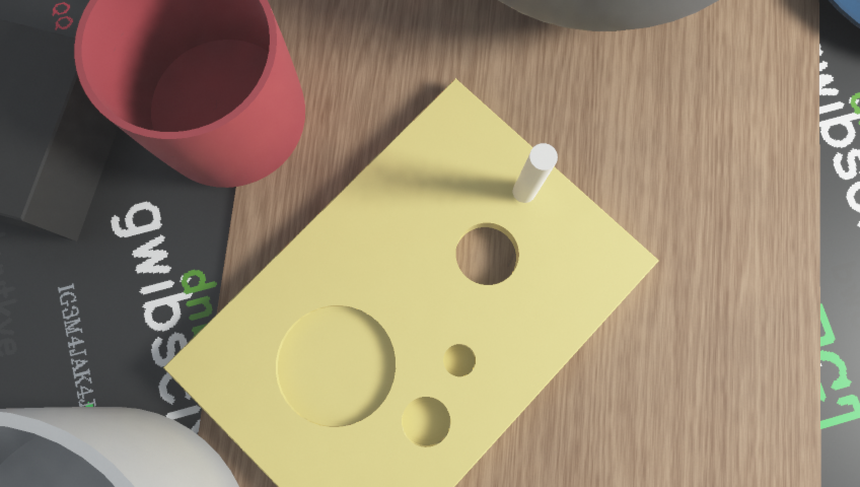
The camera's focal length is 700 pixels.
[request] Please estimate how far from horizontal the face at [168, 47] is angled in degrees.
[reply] 88
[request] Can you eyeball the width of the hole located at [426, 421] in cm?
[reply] 2.0
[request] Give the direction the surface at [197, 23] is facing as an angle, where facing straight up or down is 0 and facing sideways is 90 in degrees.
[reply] 88
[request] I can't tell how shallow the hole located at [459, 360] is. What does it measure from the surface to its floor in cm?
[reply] 0.7
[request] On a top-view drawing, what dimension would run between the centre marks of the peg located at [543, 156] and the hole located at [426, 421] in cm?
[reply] 10.5
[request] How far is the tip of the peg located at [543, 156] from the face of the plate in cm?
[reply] 4.9
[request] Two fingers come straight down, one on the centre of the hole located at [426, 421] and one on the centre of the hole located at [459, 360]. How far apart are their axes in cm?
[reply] 2.8
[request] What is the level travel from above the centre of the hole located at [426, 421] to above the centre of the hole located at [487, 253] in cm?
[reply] 7.4
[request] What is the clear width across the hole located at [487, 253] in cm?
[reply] 2.7
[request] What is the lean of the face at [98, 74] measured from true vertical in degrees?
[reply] 0
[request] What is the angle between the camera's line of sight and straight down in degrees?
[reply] 11
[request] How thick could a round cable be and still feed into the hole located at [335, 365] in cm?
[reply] 5.0
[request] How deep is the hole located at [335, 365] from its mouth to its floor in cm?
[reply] 0.4
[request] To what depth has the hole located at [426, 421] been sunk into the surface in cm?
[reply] 0.7
